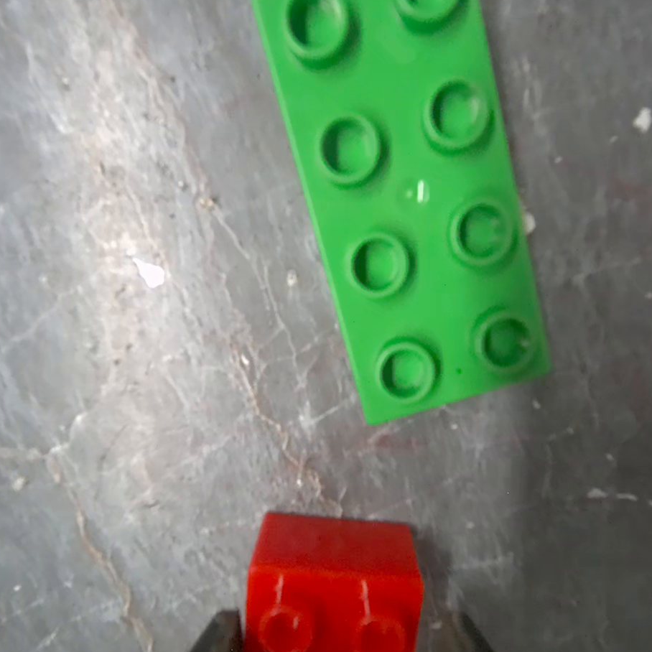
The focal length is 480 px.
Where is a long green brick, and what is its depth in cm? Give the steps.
Pixel: (375, 35)
Endpoints: (308, 201), (508, 148)
Size in the image = sqrt((508 - 308)**2 + (201 - 148)**2) = 207 px
Real size ~ 3.2 cm
Depth = focal length * real size / size in the image = 480 * 3.2 / 207 = 7.4 cm
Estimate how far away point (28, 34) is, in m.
0.087
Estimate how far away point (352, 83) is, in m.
0.073
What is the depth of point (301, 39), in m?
0.072
